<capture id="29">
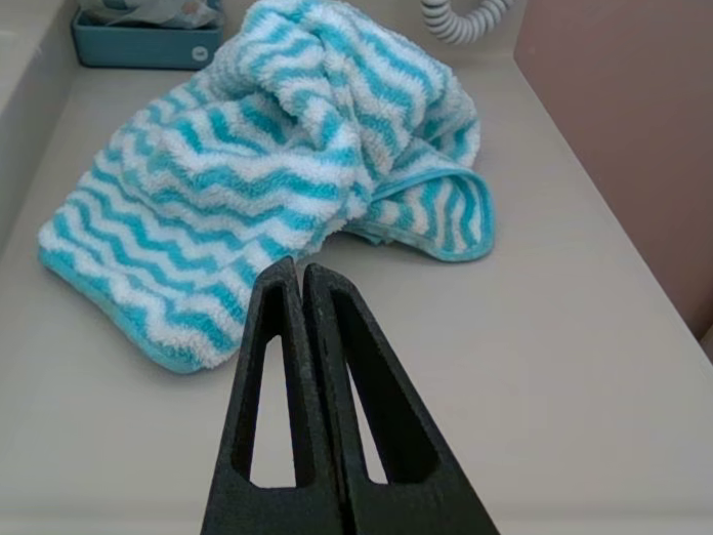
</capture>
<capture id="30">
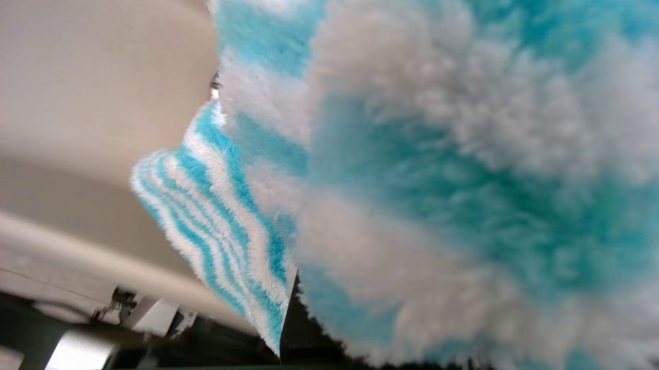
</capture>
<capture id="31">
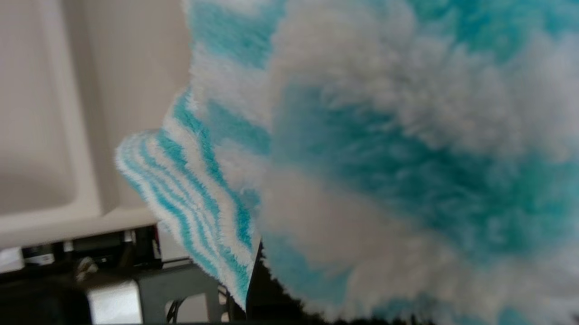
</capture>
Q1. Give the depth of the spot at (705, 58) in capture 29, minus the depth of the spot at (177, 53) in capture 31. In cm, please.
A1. 32.6 cm.

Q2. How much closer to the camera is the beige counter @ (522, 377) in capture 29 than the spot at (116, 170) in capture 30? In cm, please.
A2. 5.4 cm.

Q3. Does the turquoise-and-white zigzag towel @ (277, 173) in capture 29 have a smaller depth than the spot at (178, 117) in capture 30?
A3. Yes.

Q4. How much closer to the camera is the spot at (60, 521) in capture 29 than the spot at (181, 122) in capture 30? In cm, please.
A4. 17.0 cm.

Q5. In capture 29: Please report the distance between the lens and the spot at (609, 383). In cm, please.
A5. ~34.0 cm.

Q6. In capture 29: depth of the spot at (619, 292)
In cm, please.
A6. ~39.1 cm.

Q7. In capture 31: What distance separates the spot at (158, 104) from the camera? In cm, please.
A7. ~31.6 cm.

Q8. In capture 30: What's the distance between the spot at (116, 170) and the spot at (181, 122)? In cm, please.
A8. ~9.4 cm.

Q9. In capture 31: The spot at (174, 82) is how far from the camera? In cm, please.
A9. ~31.2 cm.

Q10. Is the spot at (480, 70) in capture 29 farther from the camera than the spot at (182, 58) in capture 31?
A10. Yes.

